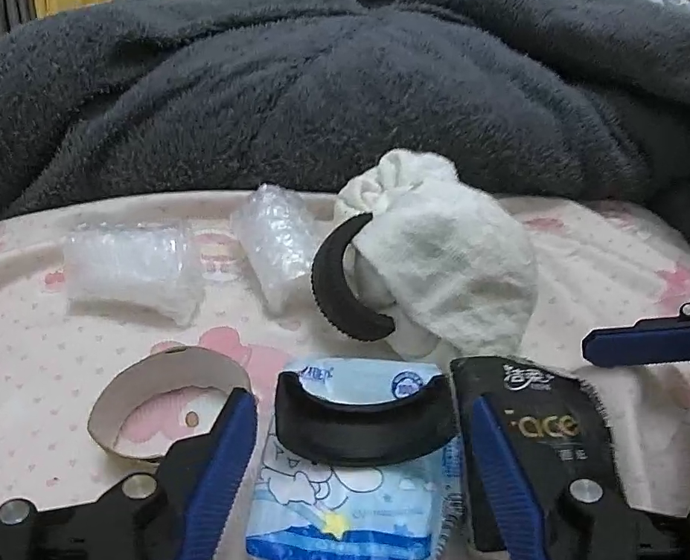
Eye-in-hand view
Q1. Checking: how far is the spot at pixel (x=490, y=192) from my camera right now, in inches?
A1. 10.9 inches

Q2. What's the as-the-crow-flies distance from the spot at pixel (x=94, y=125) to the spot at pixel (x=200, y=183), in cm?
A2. 7.4 centimeters

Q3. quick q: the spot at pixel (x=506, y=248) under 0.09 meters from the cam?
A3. no

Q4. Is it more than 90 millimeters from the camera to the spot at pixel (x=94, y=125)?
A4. yes

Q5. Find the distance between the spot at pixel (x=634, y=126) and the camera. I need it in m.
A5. 0.266 meters

